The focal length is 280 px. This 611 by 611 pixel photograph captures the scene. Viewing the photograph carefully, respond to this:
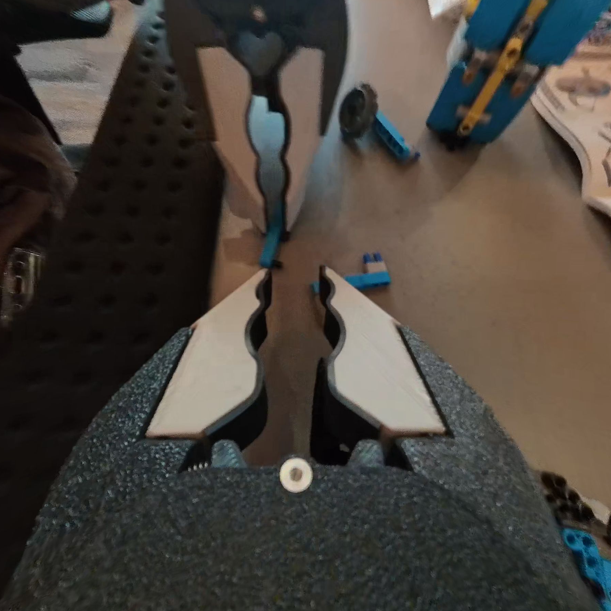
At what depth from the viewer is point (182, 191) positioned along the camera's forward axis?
191 millimetres

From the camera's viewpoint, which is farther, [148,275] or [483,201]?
[483,201]

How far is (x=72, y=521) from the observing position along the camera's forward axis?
49mm

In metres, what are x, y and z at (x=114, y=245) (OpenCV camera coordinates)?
(-0.122, -0.039, 0.172)

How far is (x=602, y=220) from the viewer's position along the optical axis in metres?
0.224

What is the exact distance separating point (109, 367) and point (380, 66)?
1.188 ft

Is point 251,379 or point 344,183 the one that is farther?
point 344,183

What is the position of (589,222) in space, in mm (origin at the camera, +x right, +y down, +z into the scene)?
(226, -67, 223)

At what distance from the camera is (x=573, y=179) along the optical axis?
0.780ft

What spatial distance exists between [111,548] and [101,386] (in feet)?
0.416

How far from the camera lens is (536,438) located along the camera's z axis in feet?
0.544

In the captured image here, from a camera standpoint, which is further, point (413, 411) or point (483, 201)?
point (483, 201)

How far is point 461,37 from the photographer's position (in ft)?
0.628

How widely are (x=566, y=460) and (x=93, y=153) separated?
365 mm

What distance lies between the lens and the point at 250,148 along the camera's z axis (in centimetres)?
16.1

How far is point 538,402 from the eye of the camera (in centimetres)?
17.3

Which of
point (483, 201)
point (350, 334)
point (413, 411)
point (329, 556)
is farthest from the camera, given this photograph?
point (483, 201)

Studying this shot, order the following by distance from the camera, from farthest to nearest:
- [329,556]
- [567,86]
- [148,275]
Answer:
1. [567,86]
2. [148,275]
3. [329,556]

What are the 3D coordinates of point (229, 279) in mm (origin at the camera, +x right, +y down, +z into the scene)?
(-53, -19, 191)

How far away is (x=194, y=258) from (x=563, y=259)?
26.7 centimetres

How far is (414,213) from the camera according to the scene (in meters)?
0.218

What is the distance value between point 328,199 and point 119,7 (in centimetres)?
224.9

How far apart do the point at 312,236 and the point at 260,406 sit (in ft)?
0.513
